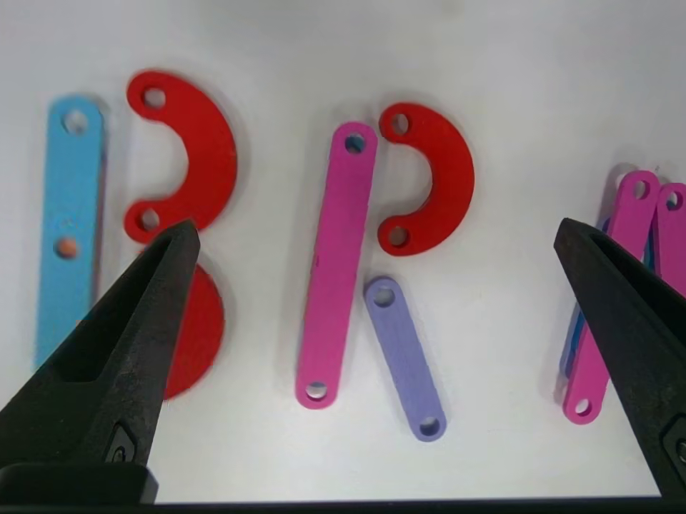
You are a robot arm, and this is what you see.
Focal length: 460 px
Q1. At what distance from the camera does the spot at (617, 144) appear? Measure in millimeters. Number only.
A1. 226

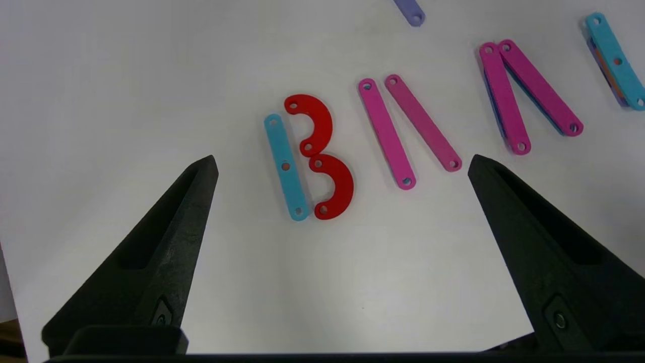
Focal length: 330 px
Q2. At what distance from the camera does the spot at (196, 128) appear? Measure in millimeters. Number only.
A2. 373

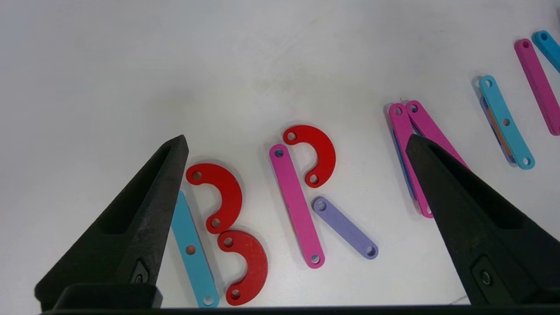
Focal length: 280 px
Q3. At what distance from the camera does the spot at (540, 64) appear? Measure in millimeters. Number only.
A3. 346

